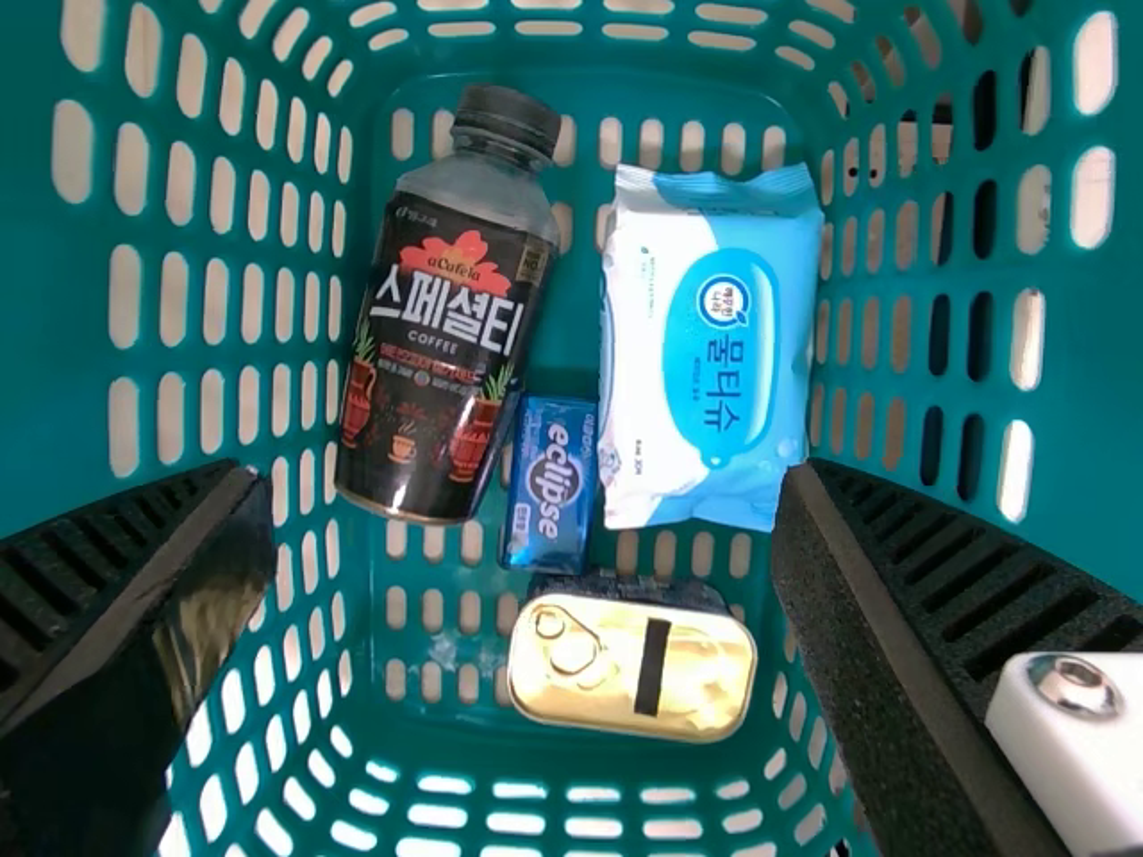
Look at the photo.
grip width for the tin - 0.062 meters
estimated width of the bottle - 0.060 meters
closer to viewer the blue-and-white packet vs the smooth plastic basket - The smooth plastic basket
